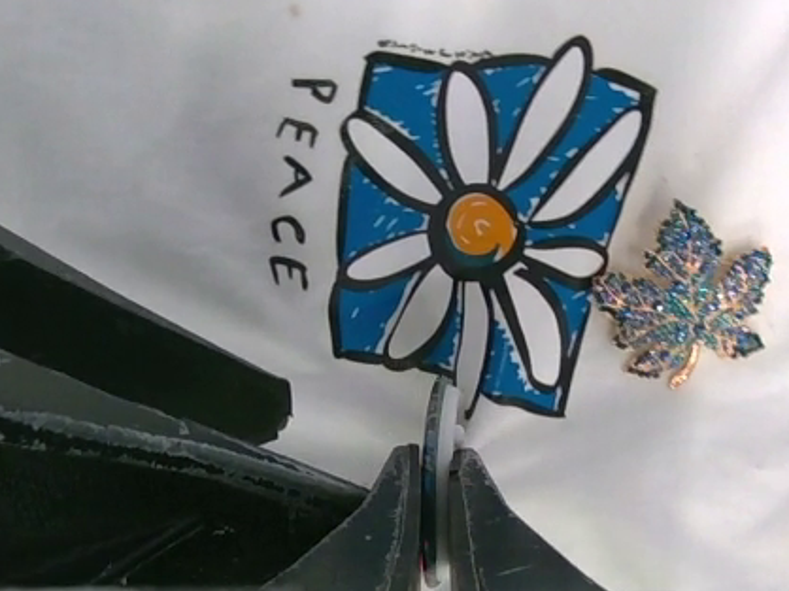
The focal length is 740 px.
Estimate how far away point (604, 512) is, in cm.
17.1
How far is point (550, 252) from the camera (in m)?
0.16
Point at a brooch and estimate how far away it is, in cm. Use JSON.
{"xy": [436, 414], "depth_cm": 16.1}
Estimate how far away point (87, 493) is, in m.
0.09
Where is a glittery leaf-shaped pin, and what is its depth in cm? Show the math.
Location: (684, 314)
Endpoints: (613, 323), (766, 253)
Apparent span = √((766 - 613)² + (323 - 253)²) = 168 px
True span ≈ 3.7 cm
Distance from the camera = focal length × true span / apparent span = 740 × 3.7 / 168 = 16.3 cm
